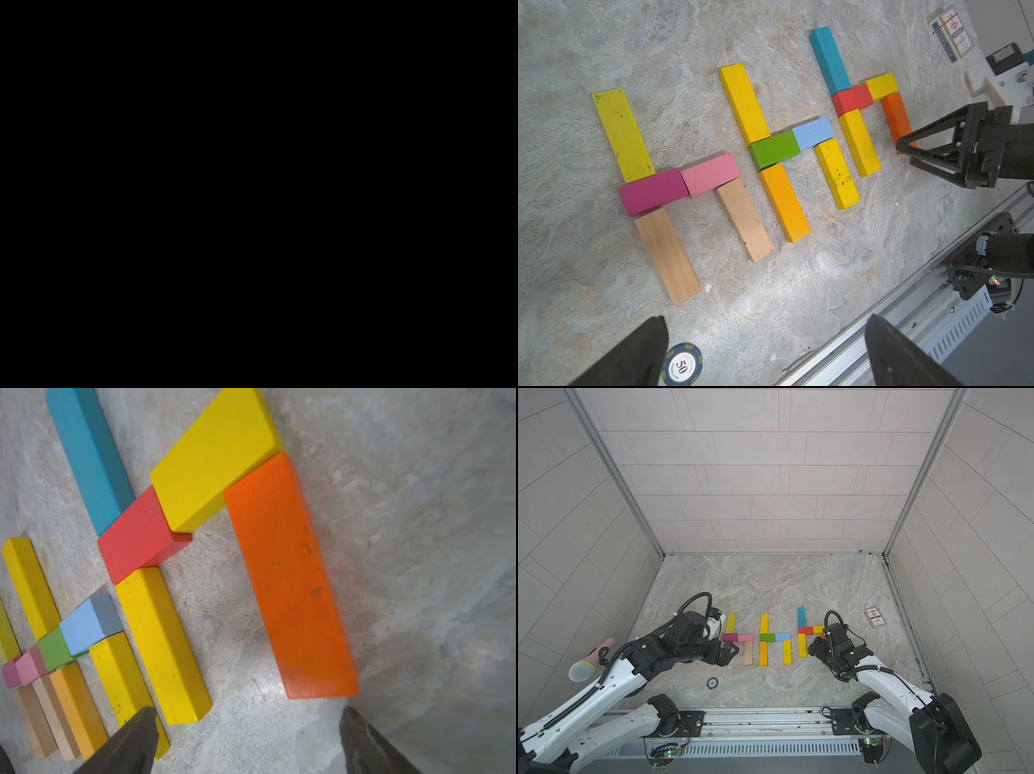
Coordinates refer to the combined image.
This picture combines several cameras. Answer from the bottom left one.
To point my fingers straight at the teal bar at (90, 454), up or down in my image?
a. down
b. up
b.
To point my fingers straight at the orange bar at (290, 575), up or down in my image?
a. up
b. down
a.
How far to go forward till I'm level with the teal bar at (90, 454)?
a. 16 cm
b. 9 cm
b.
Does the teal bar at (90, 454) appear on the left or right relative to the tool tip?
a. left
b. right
a.
